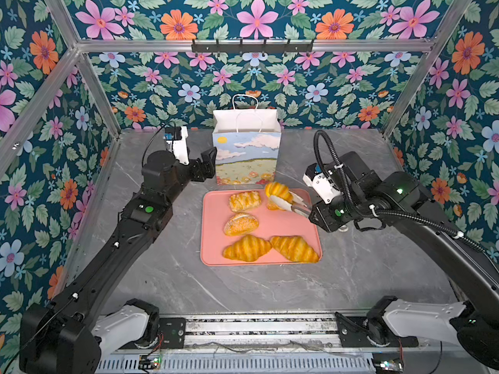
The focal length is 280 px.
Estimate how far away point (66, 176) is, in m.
0.953
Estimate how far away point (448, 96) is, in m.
0.916
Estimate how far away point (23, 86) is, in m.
0.758
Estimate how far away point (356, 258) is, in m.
0.885
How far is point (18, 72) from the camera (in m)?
0.736
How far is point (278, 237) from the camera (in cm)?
90.6
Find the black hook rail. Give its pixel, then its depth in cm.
(241, 47), 94.0 cm
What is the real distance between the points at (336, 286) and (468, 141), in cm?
58.2
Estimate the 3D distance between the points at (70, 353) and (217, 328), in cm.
46.8
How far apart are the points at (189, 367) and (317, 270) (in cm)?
43.6
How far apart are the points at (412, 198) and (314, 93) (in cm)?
74.4
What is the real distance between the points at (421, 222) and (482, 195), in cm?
55.3
